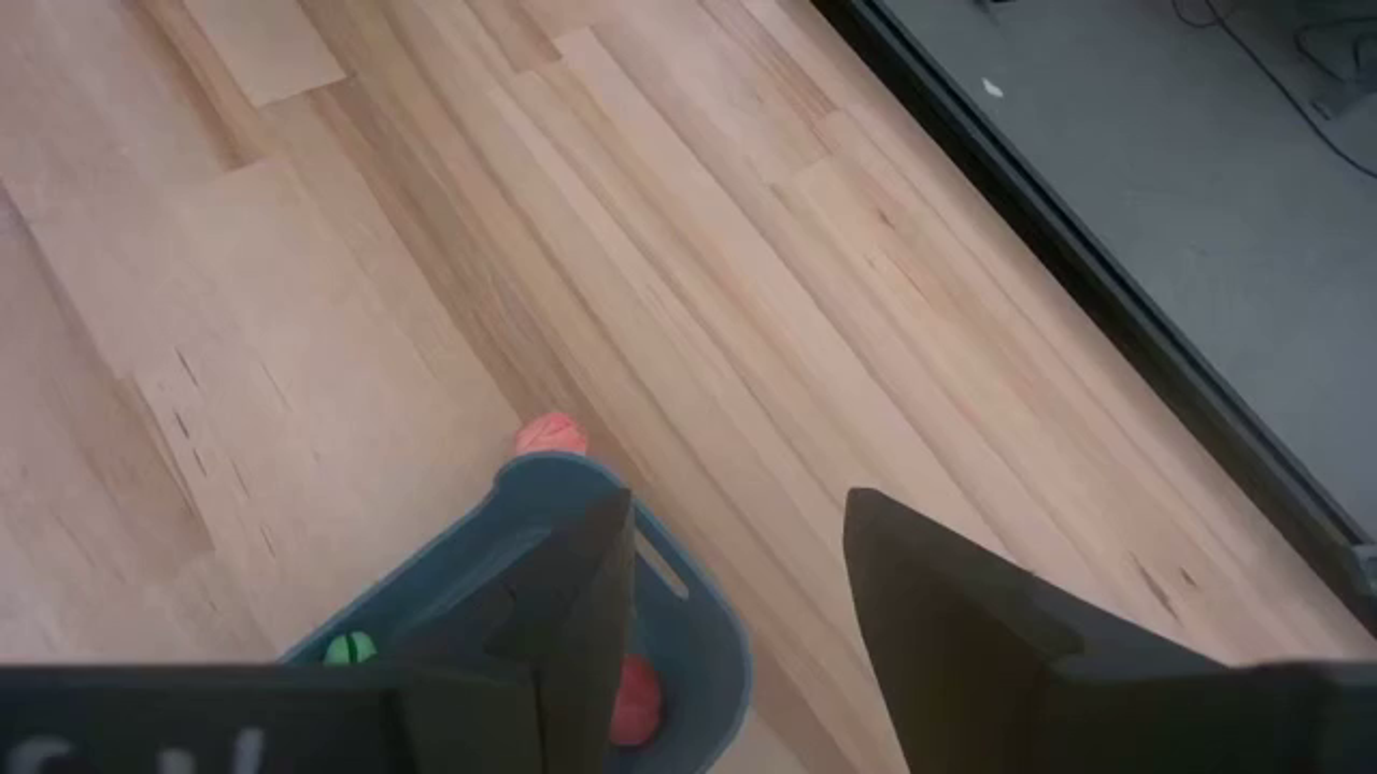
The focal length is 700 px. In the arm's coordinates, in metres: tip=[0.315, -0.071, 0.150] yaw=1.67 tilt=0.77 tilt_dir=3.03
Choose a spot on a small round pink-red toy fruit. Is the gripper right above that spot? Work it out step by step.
Small round pink-red toy fruit: at (637, 710)
Spot straight below the gripper: (623, 605)
Error right in the image: about 0.004 m
Error up in the image: about -0.035 m
Image right, in the arm's axes = (cos(yaw), sin(yaw)) = (cos(1.67), sin(1.67)) = (-0.099, 0.995)
Image up, in the arm's axes = (-sin(yaw), cos(yaw)) = (-0.995, -0.099)
Move = error right * image right + error up * image up = 0.004 * (-0.099, 0.995) + (-0.035) * (-0.995, -0.099) = (0.034, 0.007) m
Goal = tip + move = (0.315, -0.071) + (0.034, 0.007) = (0.349, -0.064) m
Length of the move = sqrt(0.034^2 + 0.007^2) = 0.035 m
Lined up (within 0.02 m)? 0.035 >= 0.02, so no
